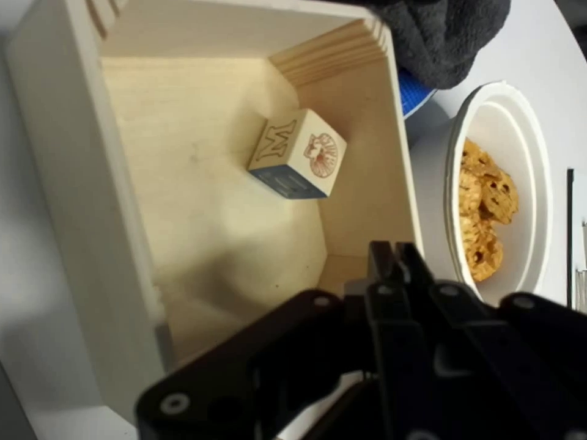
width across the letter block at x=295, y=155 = 0.041 m.
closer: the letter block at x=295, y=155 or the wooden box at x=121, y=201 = The wooden box.
